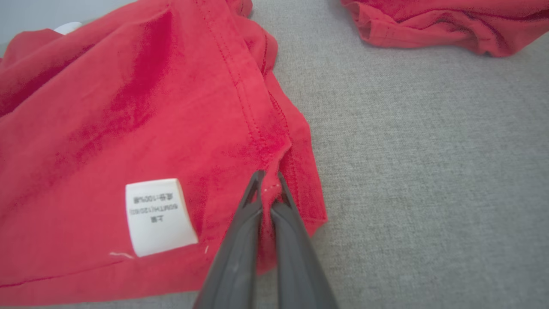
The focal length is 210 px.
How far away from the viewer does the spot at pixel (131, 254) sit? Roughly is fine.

9 centimeters

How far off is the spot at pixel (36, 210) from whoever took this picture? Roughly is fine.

10 centimeters

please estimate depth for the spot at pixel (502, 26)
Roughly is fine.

12 centimeters

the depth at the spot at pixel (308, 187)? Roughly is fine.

10 centimeters

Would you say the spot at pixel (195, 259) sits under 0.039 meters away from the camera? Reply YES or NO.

NO

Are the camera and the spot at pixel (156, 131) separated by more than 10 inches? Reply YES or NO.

NO

